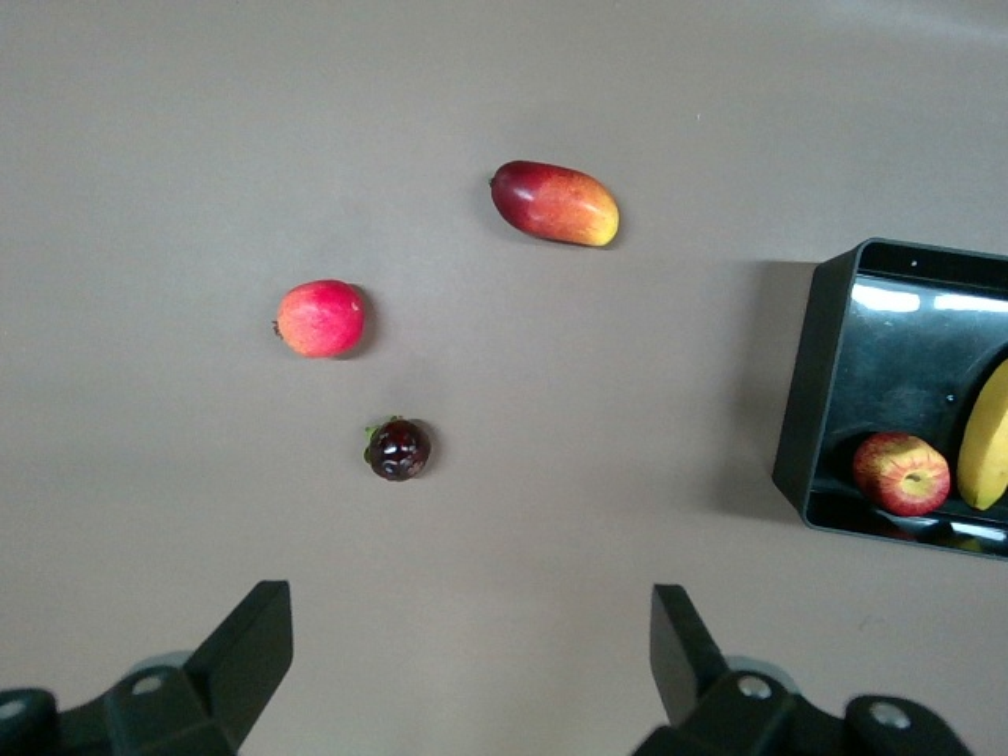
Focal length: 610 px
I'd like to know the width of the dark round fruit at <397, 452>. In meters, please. Approximately 0.058 meters.
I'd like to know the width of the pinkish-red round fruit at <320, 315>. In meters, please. Approximately 0.078 meters.
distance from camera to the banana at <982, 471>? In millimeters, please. Approximately 546 millimeters.
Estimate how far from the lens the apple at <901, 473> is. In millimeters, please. Approximately 528 millimeters.
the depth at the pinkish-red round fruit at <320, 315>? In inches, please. Approximately 21.8 inches.
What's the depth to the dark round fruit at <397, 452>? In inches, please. Approximately 22.9 inches.
